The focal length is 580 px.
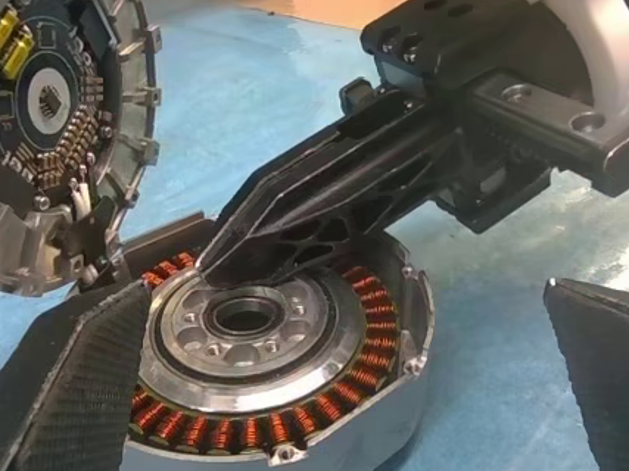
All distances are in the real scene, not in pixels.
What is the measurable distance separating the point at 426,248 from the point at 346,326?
0.09 m

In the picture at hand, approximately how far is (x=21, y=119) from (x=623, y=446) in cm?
12.8

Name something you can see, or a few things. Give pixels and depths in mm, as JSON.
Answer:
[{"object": "lid", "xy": [16, 89], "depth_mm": 122}]

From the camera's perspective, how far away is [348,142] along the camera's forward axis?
0.494 ft

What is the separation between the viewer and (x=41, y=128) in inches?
5.15

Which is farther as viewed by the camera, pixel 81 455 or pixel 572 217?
pixel 572 217

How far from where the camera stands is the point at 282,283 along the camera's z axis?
152 mm

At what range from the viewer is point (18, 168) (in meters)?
0.12

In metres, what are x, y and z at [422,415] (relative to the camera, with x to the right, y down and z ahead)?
(0.029, 0.048, 0.156)

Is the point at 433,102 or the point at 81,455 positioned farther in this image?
the point at 433,102

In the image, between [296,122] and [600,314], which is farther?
[296,122]

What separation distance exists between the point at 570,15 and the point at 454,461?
111mm

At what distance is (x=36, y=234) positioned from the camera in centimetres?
13.2

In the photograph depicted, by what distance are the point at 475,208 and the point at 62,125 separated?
0.11 m

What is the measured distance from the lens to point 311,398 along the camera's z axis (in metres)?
0.13

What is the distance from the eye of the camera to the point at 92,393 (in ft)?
0.24

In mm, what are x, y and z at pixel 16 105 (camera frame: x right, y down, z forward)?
(-65, -28, 123)

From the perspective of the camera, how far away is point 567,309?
0.10 meters
